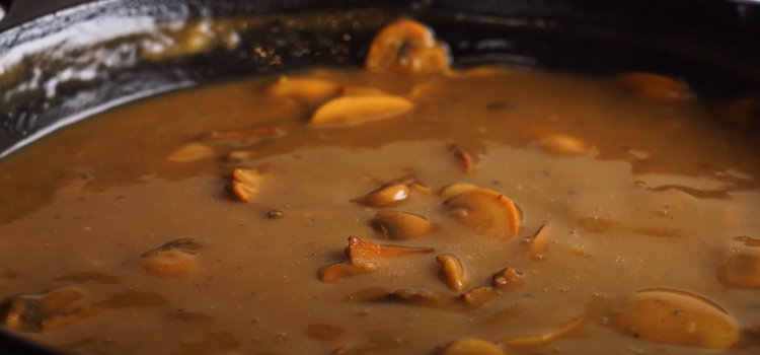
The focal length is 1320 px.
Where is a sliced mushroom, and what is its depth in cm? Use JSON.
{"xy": [677, 320], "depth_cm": 38.2}
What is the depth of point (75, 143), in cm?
49.4
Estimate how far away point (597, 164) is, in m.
0.470
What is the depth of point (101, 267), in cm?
41.0
